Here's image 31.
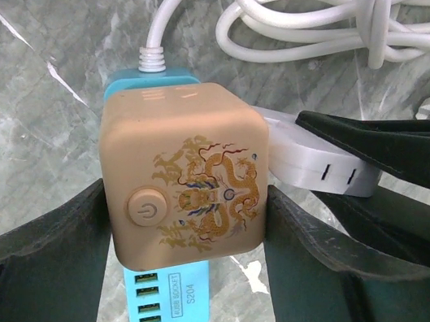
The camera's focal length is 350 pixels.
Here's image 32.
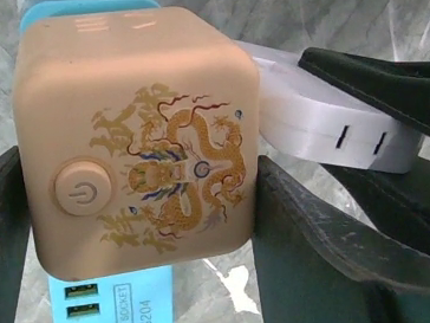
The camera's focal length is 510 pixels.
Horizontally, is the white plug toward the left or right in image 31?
right

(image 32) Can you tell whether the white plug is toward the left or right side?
right

